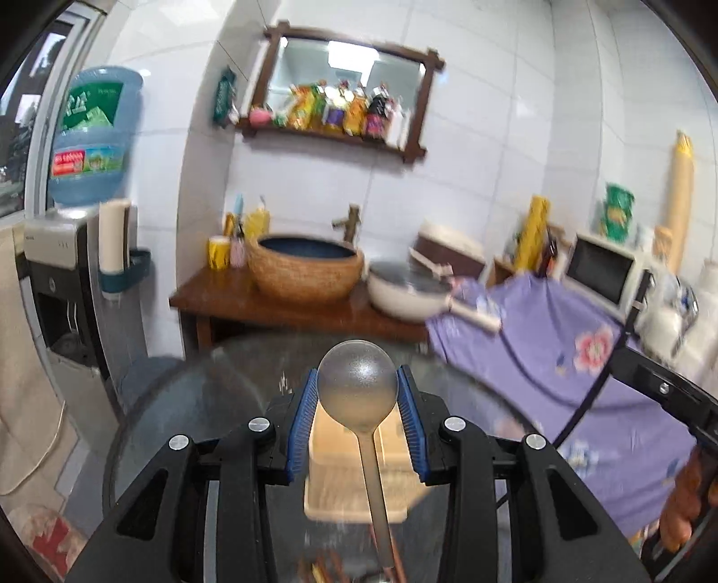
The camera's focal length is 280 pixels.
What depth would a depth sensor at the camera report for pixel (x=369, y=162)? Around 102.2cm.
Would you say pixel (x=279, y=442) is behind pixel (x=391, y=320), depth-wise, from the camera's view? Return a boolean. False
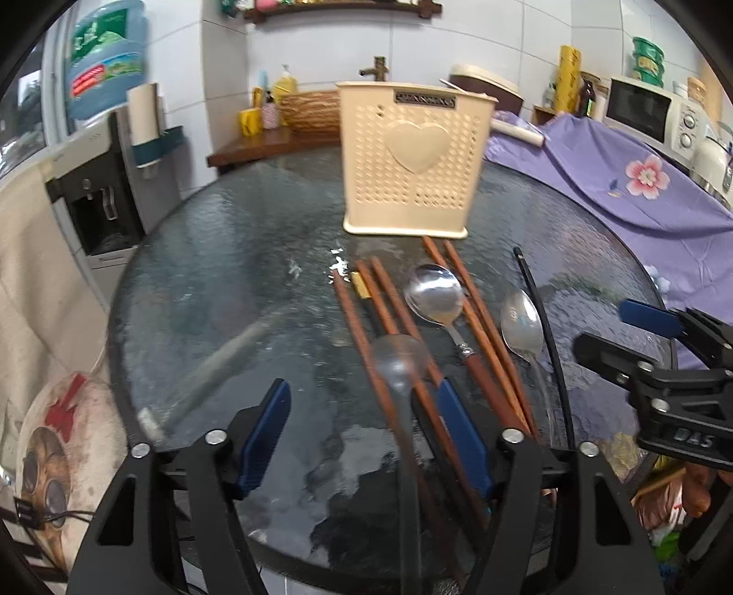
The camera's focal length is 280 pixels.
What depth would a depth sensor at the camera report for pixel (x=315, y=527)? Around 10.5cm.
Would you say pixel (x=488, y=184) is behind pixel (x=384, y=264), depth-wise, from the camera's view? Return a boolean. True
